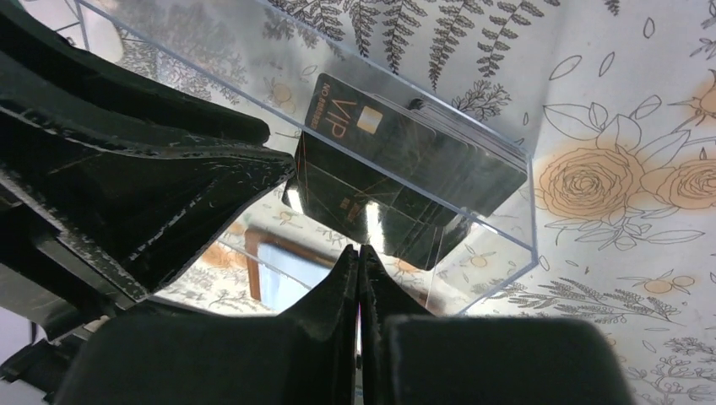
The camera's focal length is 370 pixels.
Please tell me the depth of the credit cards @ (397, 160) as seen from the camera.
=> 6.3 in
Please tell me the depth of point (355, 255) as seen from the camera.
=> 5.1 in
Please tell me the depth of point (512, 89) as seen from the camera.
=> 5.9 in
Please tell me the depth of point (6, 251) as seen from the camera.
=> 3.7 in
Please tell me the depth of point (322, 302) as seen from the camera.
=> 3.4 in
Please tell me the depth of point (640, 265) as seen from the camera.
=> 7.3 in
